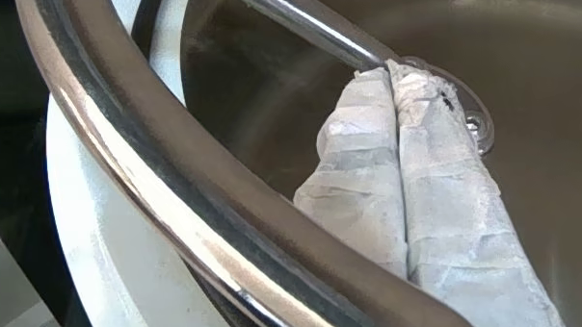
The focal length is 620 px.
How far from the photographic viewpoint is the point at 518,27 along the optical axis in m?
0.30

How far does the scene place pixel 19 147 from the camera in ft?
1.14

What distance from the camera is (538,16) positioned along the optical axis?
0.30 meters

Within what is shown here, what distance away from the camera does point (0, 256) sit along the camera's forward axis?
0.30m

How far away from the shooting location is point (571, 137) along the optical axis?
28.0 centimetres

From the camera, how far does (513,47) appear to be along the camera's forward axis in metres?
0.29

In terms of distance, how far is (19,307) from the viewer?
28.7cm

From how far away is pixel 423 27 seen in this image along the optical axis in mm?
289

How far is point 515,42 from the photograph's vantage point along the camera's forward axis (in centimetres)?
29.5
